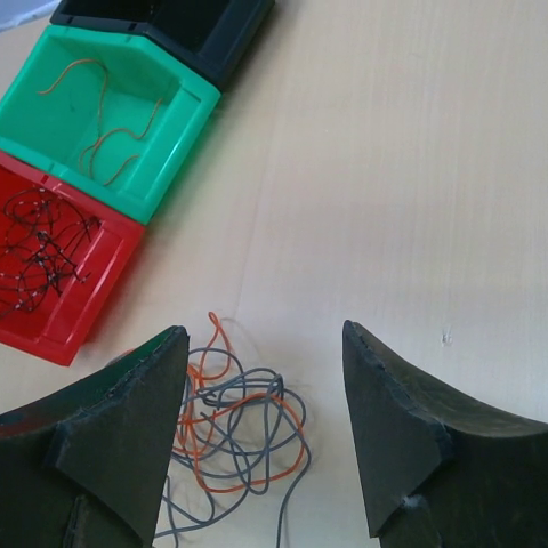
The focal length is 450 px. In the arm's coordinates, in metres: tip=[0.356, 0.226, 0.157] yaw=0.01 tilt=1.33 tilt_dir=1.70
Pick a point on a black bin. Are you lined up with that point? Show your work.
Black bin: at (207, 34)
Where the gripper would land if it went straight down: (372, 395)
Offset right in the picture: about -0.087 m
Offset up in the picture: about 0.273 m
Picture right, in the arm's axes = (cos(yaw), sin(yaw)) = (cos(0.01), sin(0.01)) = (1.000, 0.010)
Picture up, in the arm's axes = (-sin(yaw), cos(yaw)) = (-0.010, 1.000)
Move = offset right * picture right + offset up * picture up = -0.087 * (1.000, 0.010) + 0.273 * (-0.010, 1.000) = (-0.090, 0.272) m
New position = tip + move = (0.356, 0.226) + (-0.090, 0.272) = (0.266, 0.498) m
Length of the move = sqrt((-0.090)^2 + 0.272^2) = 0.287 m
Lined up (within 0.02 m)? 0.287 >= 0.02, so no
